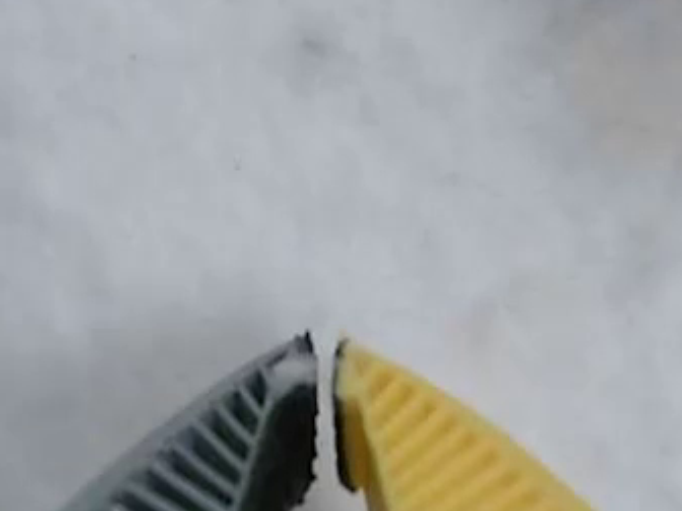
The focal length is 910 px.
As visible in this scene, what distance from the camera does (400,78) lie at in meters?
0.170

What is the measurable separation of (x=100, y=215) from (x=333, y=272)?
0.150 ft

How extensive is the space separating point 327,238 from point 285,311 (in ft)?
0.050

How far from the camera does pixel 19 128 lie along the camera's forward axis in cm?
17.9

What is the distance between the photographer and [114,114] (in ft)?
0.579

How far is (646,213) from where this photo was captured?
0.528ft

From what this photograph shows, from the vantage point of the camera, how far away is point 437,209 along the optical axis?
0.166 m

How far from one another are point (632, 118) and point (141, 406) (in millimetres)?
103

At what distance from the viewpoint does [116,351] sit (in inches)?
6.72

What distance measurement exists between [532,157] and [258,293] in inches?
2.20

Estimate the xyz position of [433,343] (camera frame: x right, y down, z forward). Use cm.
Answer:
(1.6, 1.6, 16.3)

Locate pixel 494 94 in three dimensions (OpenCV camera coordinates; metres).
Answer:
(0.028, -0.030, 0.167)

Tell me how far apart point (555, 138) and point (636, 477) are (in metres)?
0.060

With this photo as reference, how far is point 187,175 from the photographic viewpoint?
174 millimetres

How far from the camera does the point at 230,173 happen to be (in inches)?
6.79

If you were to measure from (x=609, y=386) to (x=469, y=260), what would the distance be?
0.032m

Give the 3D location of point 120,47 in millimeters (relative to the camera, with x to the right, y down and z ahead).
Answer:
(-43, -40, 178)

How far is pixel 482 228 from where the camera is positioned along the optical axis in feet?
0.540
